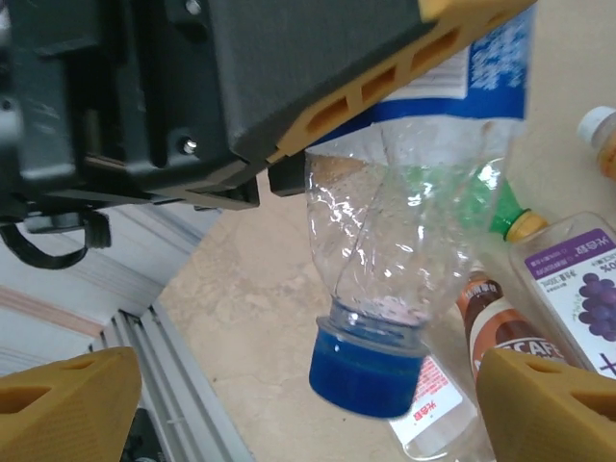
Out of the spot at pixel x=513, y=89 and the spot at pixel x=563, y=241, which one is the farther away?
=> The spot at pixel x=563, y=241.
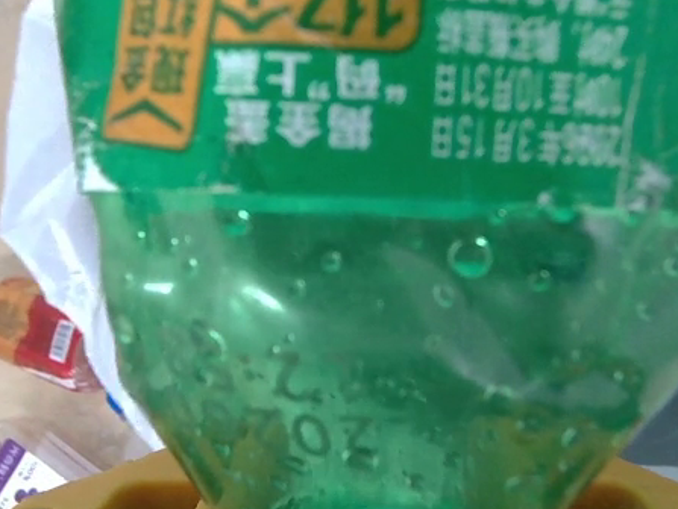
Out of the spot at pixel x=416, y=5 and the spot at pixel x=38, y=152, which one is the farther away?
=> The spot at pixel x=38, y=152.
